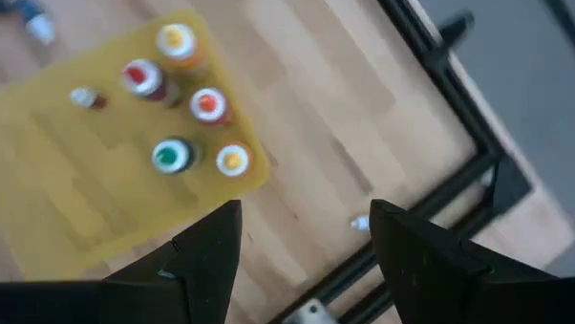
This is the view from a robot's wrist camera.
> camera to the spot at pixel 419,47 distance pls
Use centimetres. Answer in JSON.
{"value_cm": 37.5}
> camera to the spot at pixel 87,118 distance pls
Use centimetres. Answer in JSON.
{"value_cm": 34.7}
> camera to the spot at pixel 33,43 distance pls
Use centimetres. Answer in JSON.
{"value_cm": 33.6}
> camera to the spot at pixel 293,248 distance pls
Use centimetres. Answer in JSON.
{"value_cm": 38.3}
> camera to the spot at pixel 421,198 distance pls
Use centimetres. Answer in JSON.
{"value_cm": 39.8}
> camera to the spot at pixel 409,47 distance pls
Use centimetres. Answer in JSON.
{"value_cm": 38.5}
